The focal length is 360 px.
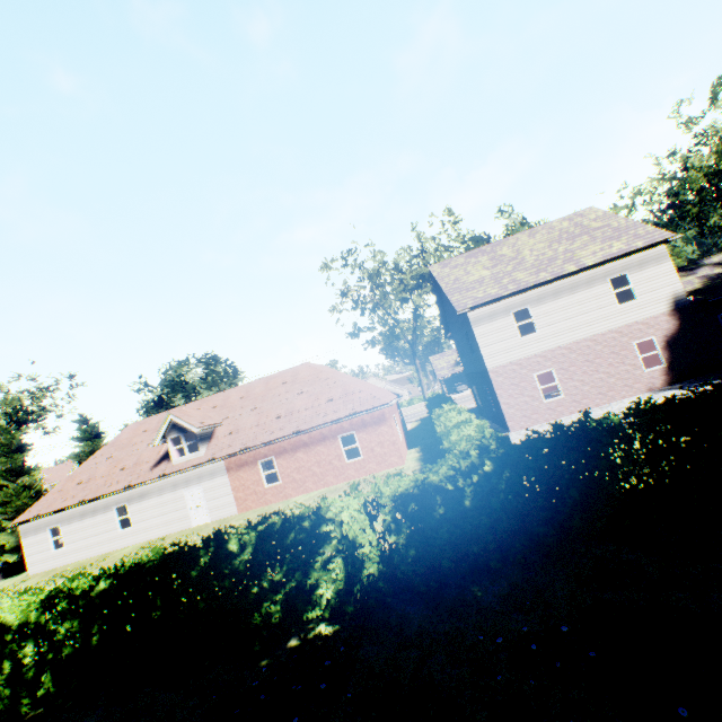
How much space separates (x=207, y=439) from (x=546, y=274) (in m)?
22.0

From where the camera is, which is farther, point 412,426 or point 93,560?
point 412,426

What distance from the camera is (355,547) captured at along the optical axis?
715 centimetres

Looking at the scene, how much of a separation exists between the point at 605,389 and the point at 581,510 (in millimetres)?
14052

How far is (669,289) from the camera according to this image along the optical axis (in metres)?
18.1

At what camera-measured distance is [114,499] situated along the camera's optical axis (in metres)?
22.5

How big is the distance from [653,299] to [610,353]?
3409 mm

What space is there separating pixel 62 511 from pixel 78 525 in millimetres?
1268

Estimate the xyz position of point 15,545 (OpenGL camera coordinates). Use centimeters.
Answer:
(-2362, -1260, -2466)

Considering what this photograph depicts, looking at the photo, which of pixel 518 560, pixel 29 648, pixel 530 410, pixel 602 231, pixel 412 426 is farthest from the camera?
pixel 412 426

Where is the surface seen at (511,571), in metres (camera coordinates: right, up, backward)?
(2.93, -4.10, -7.04)

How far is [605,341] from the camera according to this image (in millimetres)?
18438

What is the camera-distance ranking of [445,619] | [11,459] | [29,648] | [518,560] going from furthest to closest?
1. [11,459]
2. [29,648]
3. [518,560]
4. [445,619]

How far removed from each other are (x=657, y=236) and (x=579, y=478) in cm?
1804

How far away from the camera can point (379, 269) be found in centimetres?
3081

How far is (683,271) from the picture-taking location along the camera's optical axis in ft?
70.9

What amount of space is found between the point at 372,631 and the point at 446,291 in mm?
18180

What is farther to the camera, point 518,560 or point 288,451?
point 288,451

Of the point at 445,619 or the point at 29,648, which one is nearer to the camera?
the point at 445,619

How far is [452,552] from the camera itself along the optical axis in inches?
275

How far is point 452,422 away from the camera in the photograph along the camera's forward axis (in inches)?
561

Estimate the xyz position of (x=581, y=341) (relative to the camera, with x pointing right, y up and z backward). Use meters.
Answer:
(11.38, 1.02, -18.62)

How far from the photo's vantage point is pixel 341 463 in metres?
20.3
